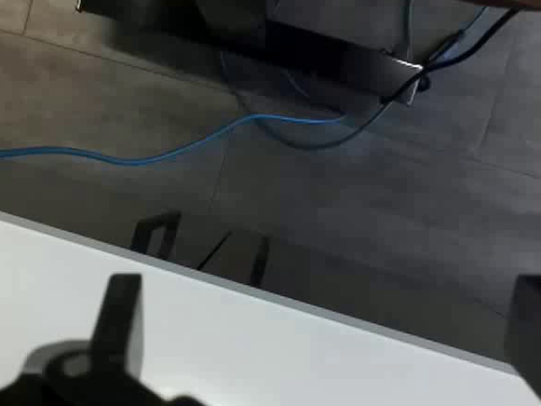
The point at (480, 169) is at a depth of 143 cm.
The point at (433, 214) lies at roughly 144 cm from the camera.
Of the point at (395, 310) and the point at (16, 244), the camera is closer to the point at (16, 244).
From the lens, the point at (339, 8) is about 142 cm away.
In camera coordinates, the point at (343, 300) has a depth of 145 cm.
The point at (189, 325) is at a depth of 48 cm.
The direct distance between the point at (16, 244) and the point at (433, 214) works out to 109 cm.
